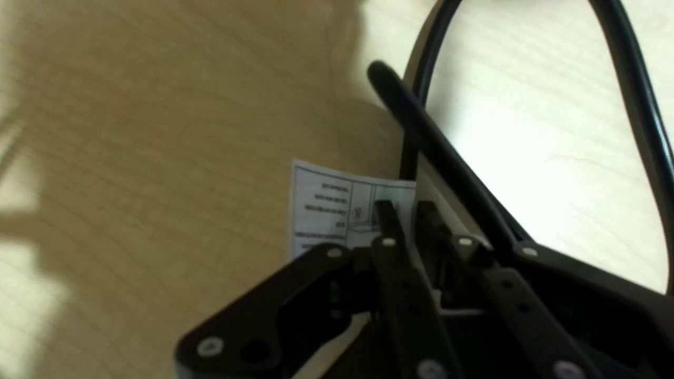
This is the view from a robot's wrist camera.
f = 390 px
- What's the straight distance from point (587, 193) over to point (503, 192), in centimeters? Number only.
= 4.0
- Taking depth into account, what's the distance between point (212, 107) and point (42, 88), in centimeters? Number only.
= 7.8
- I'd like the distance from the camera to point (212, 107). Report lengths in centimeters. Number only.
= 17.8
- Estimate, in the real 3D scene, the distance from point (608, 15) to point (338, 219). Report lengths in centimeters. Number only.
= 16.9
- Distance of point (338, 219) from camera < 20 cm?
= yep
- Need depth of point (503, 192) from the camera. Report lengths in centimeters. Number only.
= 18.0
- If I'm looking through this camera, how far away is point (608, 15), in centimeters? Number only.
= 19.1
